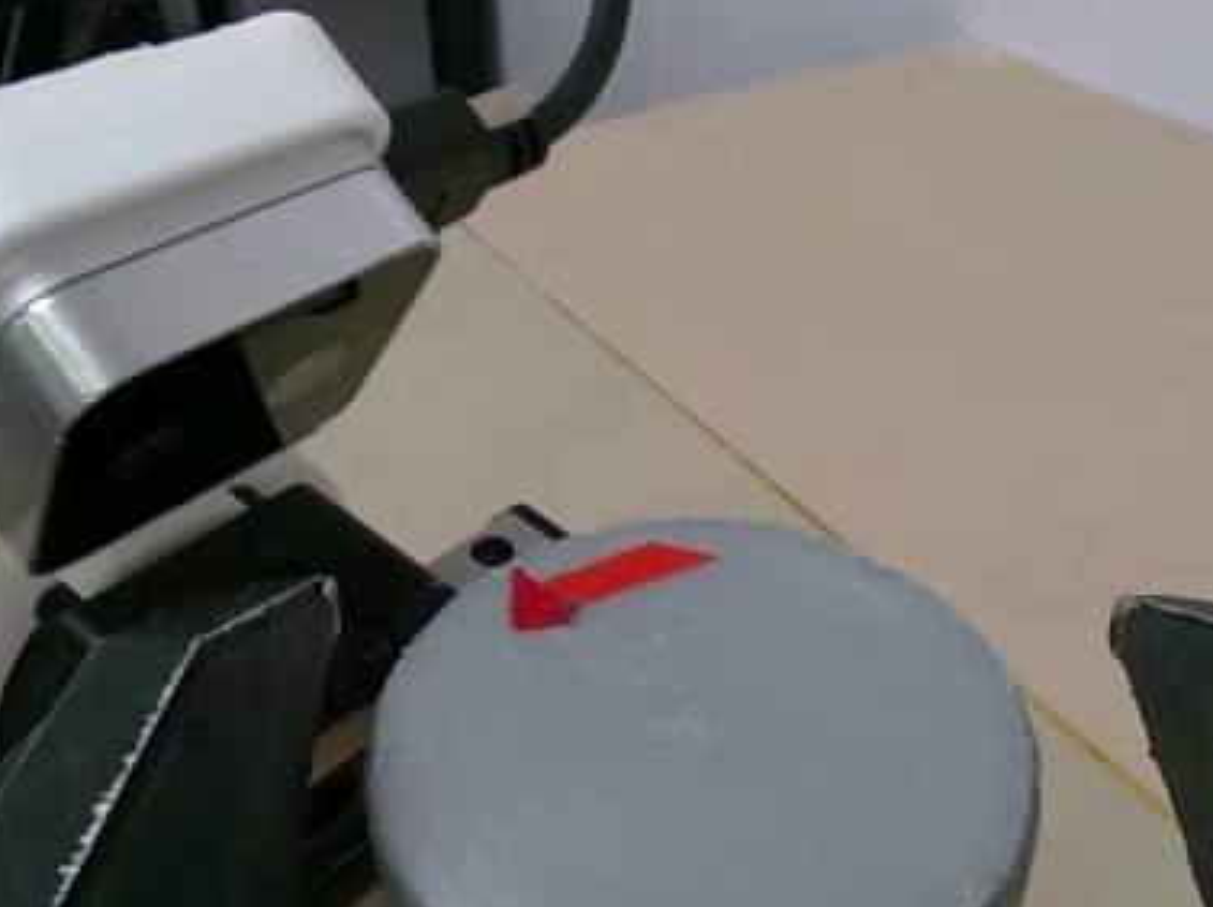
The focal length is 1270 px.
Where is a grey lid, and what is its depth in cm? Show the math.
Pixel: (706, 828)
Endpoints: (371, 810), (1037, 810)
Span in the image = 1037 - 371 = 666 px
Real span ~ 4.6 cm
Depth = focal length * real span / span in the image = 1270 * 4.6 / 666 = 8.8 cm
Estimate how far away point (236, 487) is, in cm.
16.2
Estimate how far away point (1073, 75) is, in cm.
73.3
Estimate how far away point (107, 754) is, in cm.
6.7
